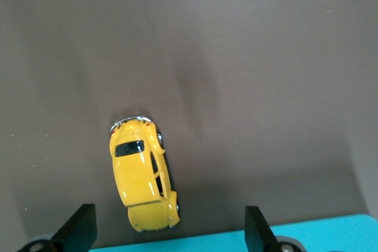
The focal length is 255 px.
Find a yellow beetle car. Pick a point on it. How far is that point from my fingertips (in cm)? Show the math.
Where the fingertips would meet: at (172, 211), depth ≈ 16.4 cm
Yellow beetle car: at (142, 173), depth ≈ 20.9 cm
Ahead = object depth - fingertip depth = 20.9 - 16.4 = 4.5 cm
Right of the fingertips ≈ -2.8 cm
Down from the fingertips ≈ -1.5 cm
Straight-line distance = √(ahead² + right² + down²) = √(4.5² + (-2.8)² + (-1.5)²) = 5.5 cm
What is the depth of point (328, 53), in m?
0.218
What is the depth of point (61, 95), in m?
0.237
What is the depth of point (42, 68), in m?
0.234
